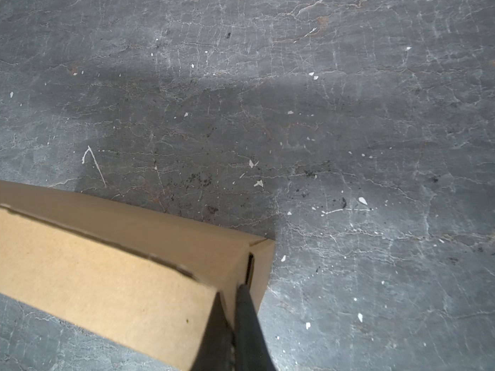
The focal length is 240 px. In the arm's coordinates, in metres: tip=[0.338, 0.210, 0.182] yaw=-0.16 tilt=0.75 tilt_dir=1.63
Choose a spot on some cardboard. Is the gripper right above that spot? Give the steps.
Cardboard: at (97, 258)
Spot straight below the gripper: (270, 254)
Gap right in the image: about -0.051 m
Gap up in the image: about 0.014 m
Image right, in the arm's axes = (cos(yaw), sin(yaw)) = (cos(-0.16), sin(-0.16)) = (0.987, -0.159)
Image up, in the arm's axes = (-sin(yaw), cos(yaw)) = (0.159, 0.987)
Move = gap right * image right + gap up * image up = -0.051 * (0.987, -0.159) + 0.014 * (0.159, 0.987) = (-0.048, 0.022) m
Target = tip + move = (0.338, 0.210) + (-0.048, 0.022) = (0.290, 0.232) m
Length of the move = sqrt((-0.048)^2 + 0.022^2) = 0.053 m
Lined up (within 0.02 m)? 0.053 >= 0.02, so no
